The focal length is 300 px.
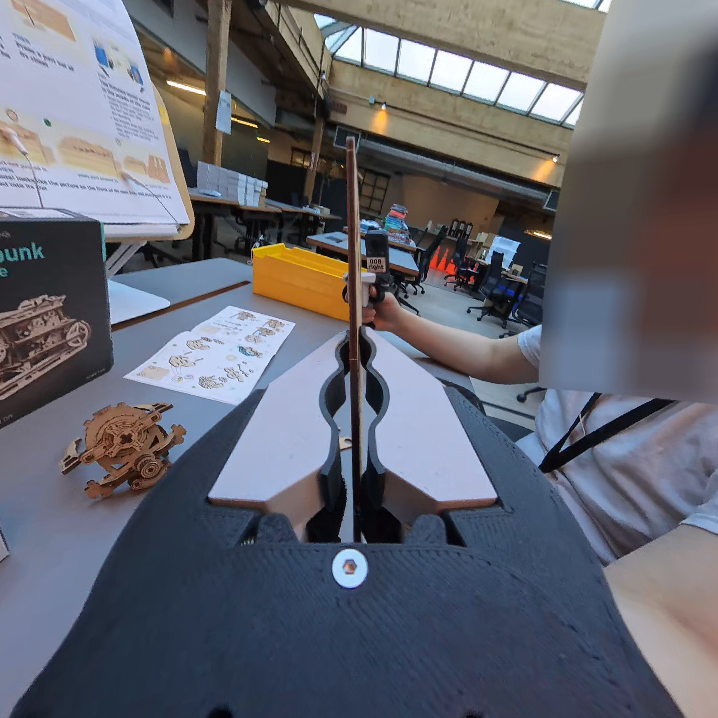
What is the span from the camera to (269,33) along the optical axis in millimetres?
4854

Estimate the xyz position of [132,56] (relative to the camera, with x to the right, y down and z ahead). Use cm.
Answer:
(-32.1, -43.0, 42.8)

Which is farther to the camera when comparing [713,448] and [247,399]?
[713,448]

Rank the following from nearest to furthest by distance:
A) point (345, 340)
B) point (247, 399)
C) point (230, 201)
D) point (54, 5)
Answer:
point (247, 399), point (345, 340), point (54, 5), point (230, 201)

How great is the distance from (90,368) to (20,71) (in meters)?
0.31

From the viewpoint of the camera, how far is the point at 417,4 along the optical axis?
3.30 meters

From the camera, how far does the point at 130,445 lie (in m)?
0.23

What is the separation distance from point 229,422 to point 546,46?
16.973 feet

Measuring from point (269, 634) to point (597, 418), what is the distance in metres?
0.50

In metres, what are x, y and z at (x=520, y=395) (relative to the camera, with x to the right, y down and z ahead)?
(1.370, 0.306, 2.558)

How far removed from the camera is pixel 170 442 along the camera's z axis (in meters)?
0.26

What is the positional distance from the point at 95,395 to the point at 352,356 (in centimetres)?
34.3

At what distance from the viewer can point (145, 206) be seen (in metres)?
0.45

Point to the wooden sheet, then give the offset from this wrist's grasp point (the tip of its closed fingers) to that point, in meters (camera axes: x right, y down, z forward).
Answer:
(353, 248), offset (-0.002, -0.029, -0.035)

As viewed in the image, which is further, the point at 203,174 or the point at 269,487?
the point at 203,174

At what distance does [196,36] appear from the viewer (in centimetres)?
473.3

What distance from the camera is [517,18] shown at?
325.2 cm

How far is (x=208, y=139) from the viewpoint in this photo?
399.9 cm
